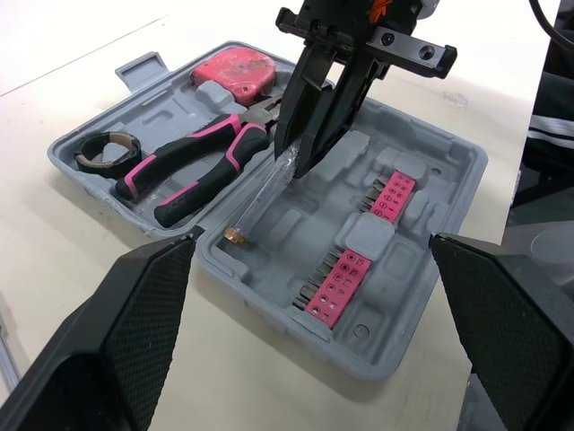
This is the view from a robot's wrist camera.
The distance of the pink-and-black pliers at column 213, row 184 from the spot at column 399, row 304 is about 13.1 centimeters.
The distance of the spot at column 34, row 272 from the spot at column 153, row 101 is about 15.7 centimeters.
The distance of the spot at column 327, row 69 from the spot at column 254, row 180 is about 8.1 centimeters.
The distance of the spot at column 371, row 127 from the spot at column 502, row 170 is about 10.6 centimeters.
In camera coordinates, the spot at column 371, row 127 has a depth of 28.2 centimeters.
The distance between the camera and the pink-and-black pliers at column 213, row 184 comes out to 22.3 centimeters.
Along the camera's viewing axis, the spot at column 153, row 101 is 28.8 centimeters out.
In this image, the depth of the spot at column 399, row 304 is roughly 19.3 centimeters.
